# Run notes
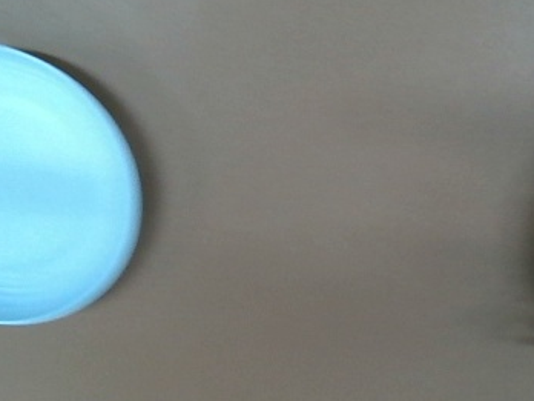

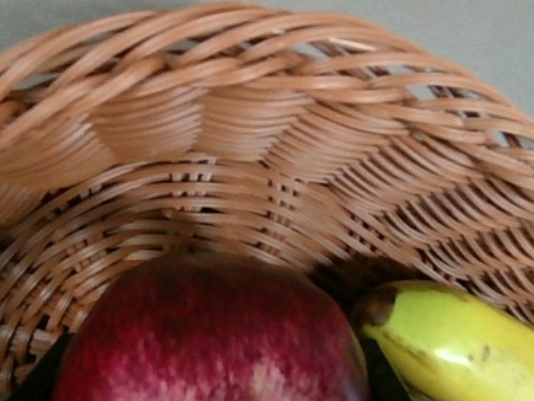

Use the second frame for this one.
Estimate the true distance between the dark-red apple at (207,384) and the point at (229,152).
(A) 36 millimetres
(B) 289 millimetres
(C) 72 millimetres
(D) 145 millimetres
(C)
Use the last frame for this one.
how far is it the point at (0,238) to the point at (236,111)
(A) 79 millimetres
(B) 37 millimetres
(A)
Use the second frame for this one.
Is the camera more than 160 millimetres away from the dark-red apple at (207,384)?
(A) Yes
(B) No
(B)
